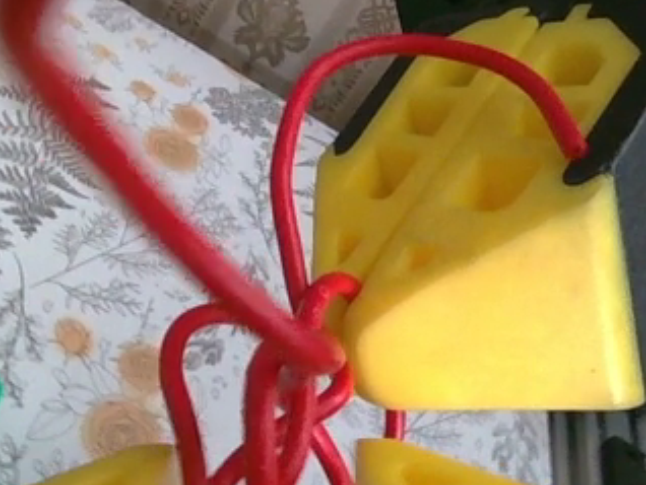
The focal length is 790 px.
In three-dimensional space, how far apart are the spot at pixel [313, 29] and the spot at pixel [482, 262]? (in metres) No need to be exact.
0.58 m.
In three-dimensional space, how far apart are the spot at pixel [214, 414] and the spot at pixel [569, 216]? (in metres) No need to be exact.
0.33 m.
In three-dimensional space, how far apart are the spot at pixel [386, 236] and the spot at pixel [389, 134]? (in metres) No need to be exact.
0.02 m.
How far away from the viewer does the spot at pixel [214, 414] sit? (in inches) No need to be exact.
16 in.
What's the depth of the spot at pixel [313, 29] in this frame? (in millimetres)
653 mm.
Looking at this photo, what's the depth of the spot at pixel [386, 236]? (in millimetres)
115 mm.
